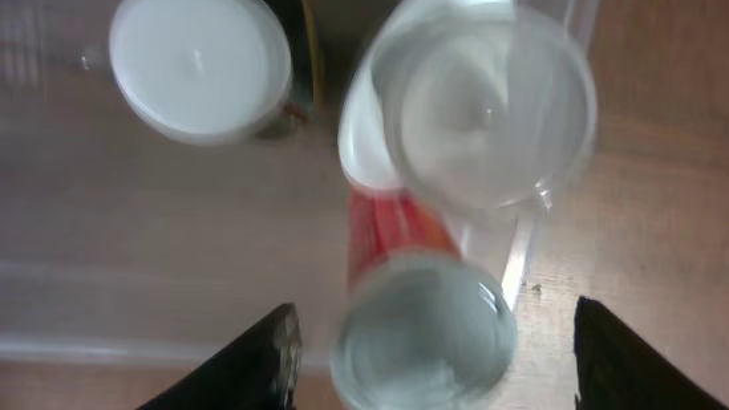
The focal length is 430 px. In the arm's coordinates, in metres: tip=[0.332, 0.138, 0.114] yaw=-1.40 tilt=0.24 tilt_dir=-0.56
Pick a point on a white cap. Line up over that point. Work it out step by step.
White cap: pixel (199, 45)
Going straight down, the gripper lands at: (420, 327)
Offset right in the picture: about -0.041 m
Offset up in the picture: about 0.060 m
Picture right, in the arm's axes = (cos(yaw), sin(yaw)) = (cos(-1.40), sin(-1.40)) = (0.170, -0.985)
Picture up, in the arm's axes = (-sin(yaw), cos(yaw)) = (0.985, 0.170)
Move = offset right * picture right + offset up * picture up = -0.041 * (0.170, -0.985) + 0.060 * (0.985, 0.170) = (0.052, 0.051) m
New position = tip + move = (0.332, 0.138) + (0.052, 0.051) = (0.384, 0.189) m
Distance to move = sqrt(0.052^2 + 0.051^2) = 0.073 m
Lined up before moving (within 0.02 m)? 0.073 >= 0.02, so no
